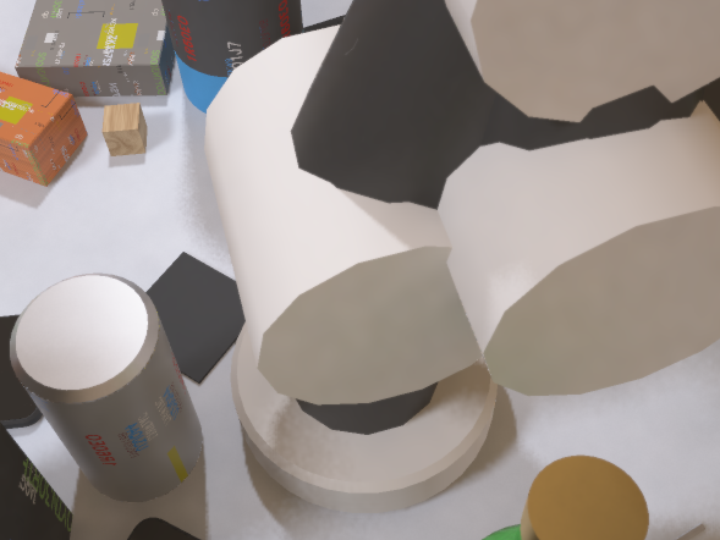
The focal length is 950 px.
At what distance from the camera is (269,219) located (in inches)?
13.67

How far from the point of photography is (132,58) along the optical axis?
0.638m

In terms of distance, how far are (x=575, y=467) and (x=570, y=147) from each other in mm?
99

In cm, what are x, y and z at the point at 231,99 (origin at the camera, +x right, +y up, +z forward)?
(-5.2, 6.9, 38.5)

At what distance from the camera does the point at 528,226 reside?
291 millimetres

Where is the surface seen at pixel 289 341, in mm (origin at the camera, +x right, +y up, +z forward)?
(-26, -26, 347)

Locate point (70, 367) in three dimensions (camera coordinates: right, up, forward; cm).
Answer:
(-12.3, -4.1, 39.8)

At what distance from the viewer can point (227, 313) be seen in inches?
21.75

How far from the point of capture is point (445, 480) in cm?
47.8

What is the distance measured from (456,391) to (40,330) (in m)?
0.205

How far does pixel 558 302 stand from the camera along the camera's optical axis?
0.976 ft

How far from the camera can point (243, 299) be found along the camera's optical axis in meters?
0.367

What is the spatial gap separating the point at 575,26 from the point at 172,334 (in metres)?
0.347

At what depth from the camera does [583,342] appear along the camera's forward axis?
325 mm

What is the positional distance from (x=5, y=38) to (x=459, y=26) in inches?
20.75

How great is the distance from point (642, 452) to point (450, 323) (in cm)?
18.7

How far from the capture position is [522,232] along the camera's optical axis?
29.3cm
